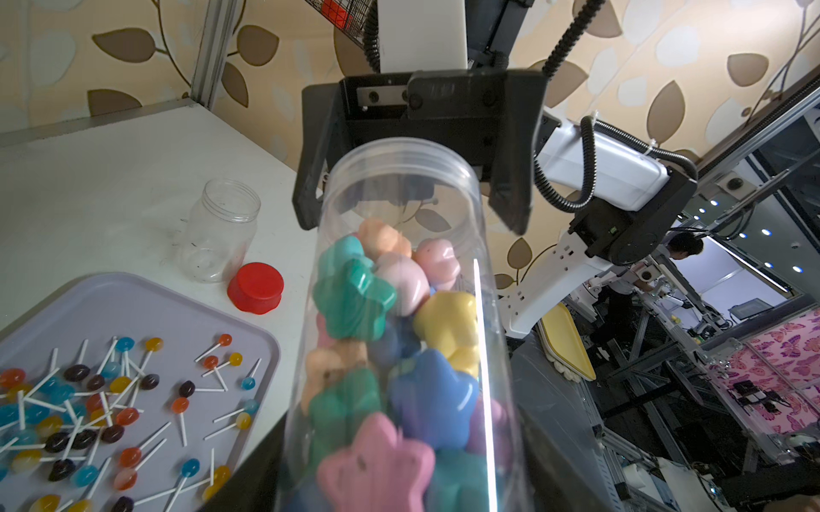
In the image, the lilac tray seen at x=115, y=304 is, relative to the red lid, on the left.
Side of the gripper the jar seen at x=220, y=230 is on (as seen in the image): left
